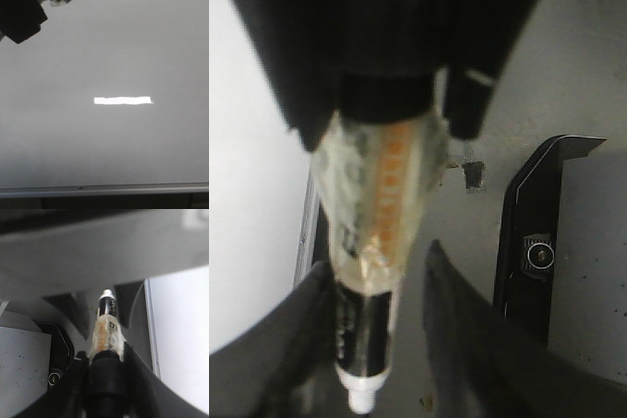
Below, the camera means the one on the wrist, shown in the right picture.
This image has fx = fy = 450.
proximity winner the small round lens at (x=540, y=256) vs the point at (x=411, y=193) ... the point at (x=411, y=193)
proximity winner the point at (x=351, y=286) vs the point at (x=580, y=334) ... the point at (x=351, y=286)
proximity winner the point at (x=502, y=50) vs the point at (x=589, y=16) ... the point at (x=502, y=50)
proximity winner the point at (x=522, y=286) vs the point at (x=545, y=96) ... the point at (x=522, y=286)
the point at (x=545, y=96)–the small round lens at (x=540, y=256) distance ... 403 mm
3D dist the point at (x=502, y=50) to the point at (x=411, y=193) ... 32 mm
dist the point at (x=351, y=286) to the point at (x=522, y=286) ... 854 mm
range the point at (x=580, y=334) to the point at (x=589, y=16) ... 742 mm
